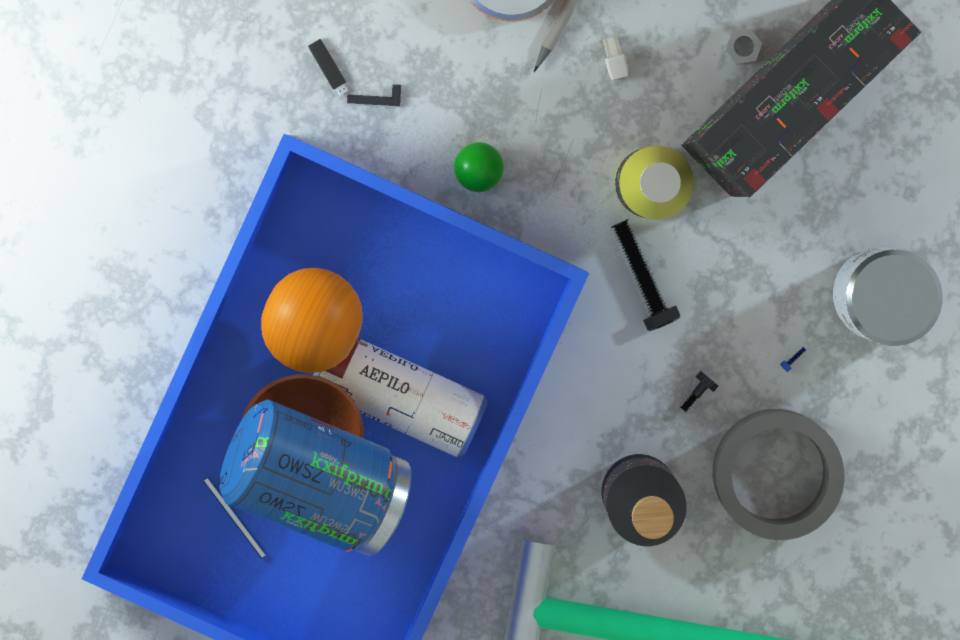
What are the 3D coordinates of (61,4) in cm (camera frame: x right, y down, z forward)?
(-33.2, -25.0, 281.2)

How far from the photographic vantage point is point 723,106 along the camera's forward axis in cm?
276.6

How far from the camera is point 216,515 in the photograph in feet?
9.265

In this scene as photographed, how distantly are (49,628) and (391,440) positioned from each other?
0.312 metres

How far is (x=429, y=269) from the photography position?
2.817 m

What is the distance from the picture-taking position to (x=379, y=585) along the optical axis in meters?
2.826

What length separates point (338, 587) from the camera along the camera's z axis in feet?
9.272

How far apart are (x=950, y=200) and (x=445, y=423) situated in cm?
44.0

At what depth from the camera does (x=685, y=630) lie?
2807 millimetres

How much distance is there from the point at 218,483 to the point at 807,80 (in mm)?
585

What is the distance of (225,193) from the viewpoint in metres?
2.817

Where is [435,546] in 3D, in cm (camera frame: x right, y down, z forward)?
(-3.5, 18.0, 282.5)

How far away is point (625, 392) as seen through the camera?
2823 mm

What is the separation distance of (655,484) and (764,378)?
20.4 centimetres
